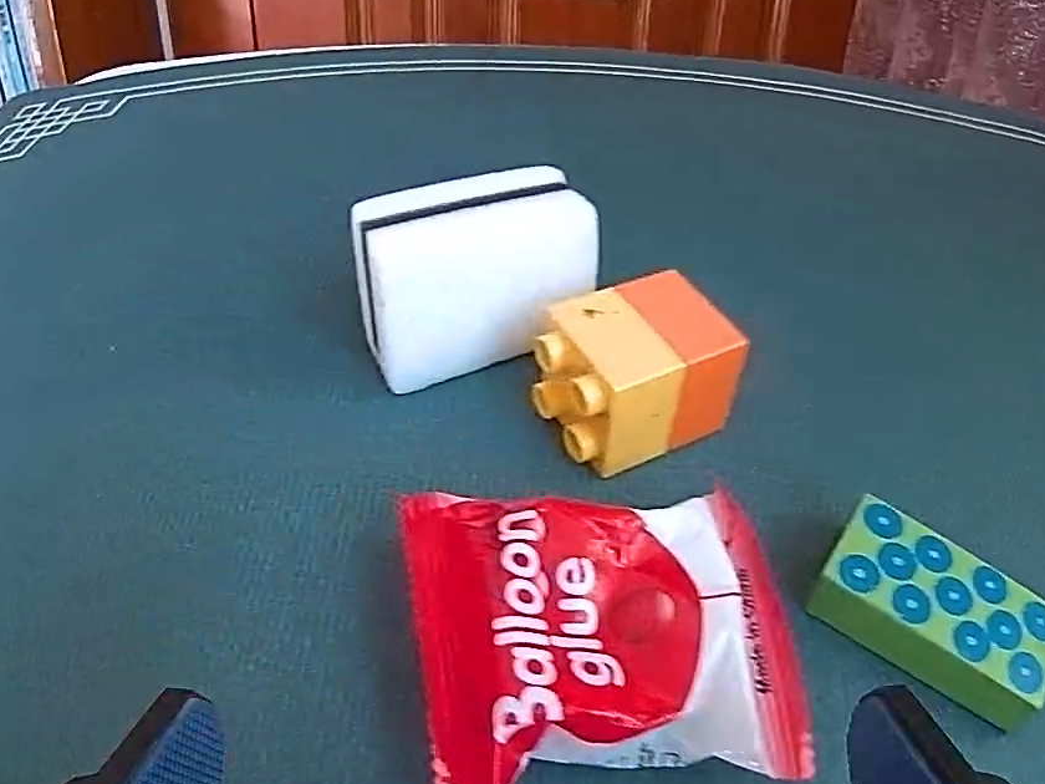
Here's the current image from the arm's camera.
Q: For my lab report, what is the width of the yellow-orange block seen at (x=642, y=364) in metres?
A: My estimate is 0.052 metres.
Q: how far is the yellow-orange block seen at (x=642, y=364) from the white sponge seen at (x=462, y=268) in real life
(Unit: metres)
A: Roughly 0.050 metres.
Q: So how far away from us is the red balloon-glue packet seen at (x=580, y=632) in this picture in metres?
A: Estimated at 0.136 metres.
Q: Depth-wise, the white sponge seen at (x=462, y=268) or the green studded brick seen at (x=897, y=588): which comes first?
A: The green studded brick.
